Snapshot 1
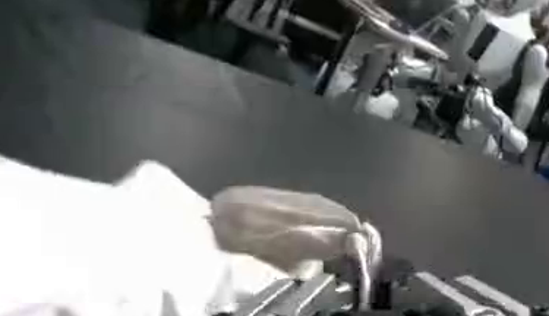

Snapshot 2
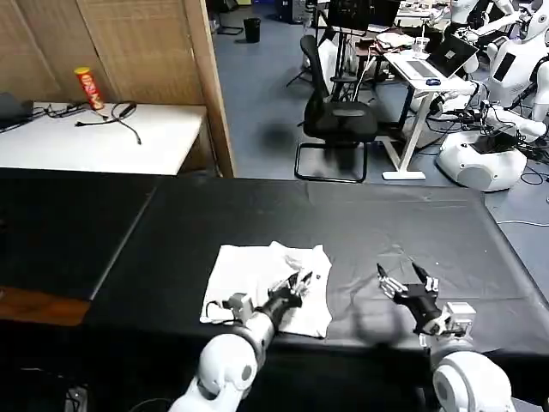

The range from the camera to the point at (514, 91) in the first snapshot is 201.3 cm.
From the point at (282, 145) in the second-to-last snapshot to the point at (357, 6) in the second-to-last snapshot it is 148.1 cm.
